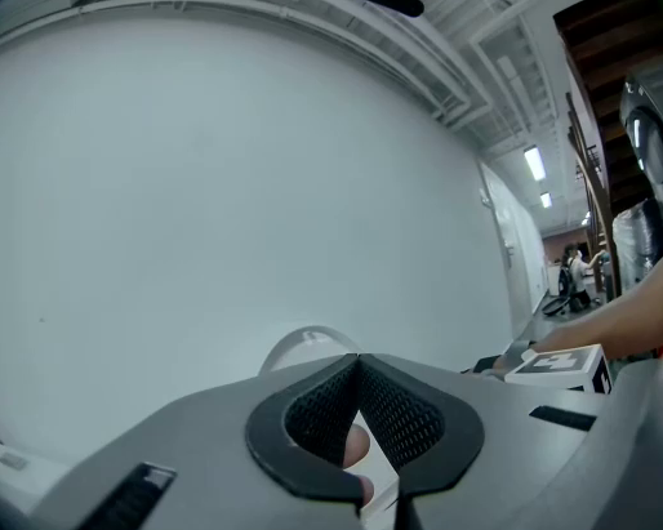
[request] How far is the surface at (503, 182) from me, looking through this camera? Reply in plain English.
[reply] Roughly 2.321m from the viewpoint.
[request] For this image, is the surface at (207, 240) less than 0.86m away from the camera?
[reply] yep
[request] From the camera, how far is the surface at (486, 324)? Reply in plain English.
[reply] That's 1.094m.
